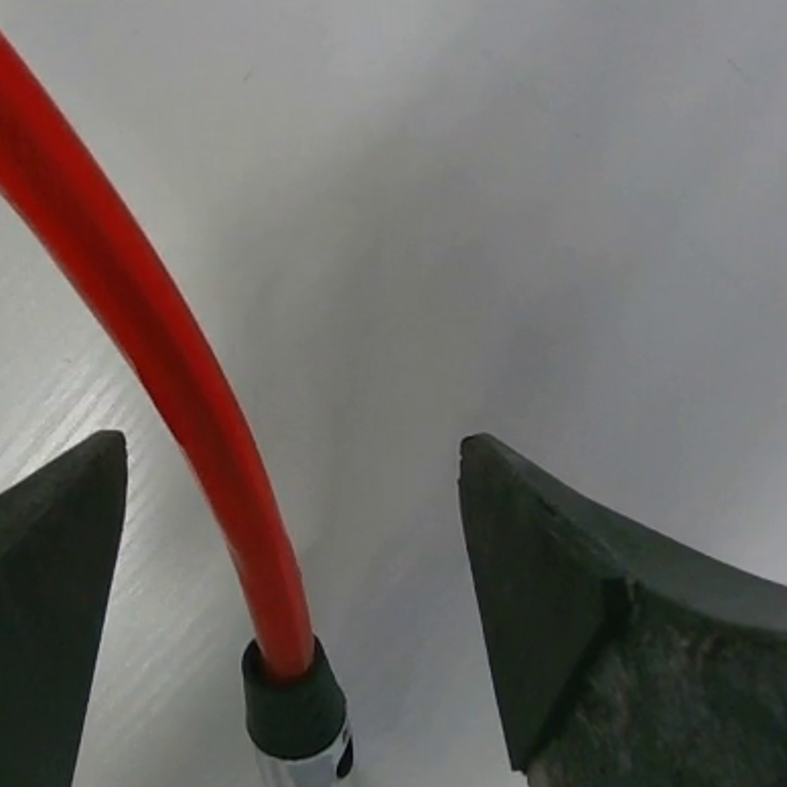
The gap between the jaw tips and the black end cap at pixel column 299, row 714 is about 66 millimeters.
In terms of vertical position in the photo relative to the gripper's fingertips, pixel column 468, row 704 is further down.
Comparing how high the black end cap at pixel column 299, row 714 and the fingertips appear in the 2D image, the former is lower.
